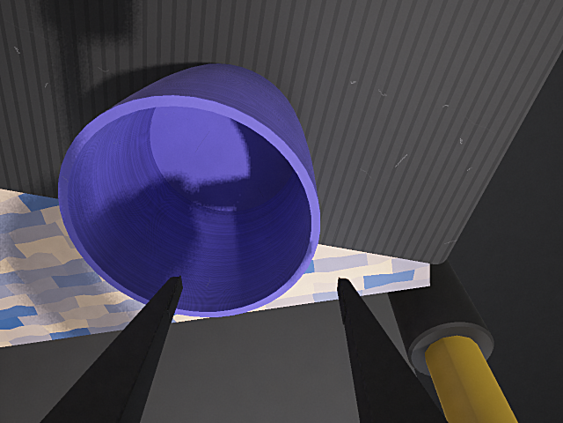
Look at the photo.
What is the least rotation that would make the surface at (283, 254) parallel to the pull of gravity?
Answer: About 1°.
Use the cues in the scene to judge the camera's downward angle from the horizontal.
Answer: About 59°.
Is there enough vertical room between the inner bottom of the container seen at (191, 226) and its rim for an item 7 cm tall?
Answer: Yes.
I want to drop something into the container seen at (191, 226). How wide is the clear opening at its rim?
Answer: About 13 cm.
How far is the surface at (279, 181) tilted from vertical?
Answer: About 89°.
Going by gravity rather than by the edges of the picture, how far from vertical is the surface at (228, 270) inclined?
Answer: About 2°.
